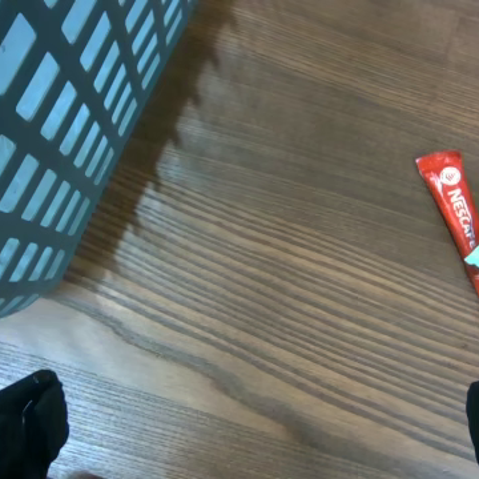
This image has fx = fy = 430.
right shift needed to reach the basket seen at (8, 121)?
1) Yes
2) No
2
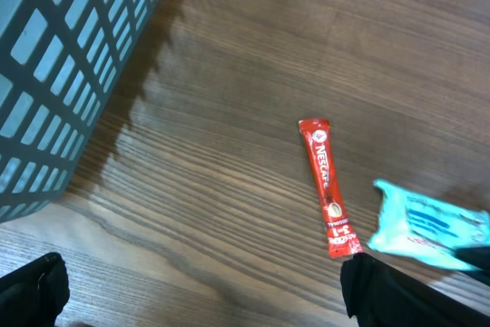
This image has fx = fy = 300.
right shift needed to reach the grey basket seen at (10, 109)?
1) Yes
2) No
2
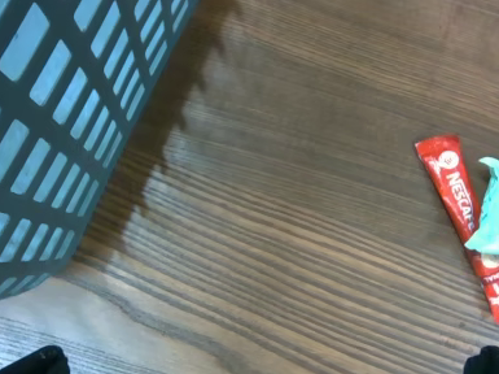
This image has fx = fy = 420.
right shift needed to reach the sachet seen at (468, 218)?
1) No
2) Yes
2
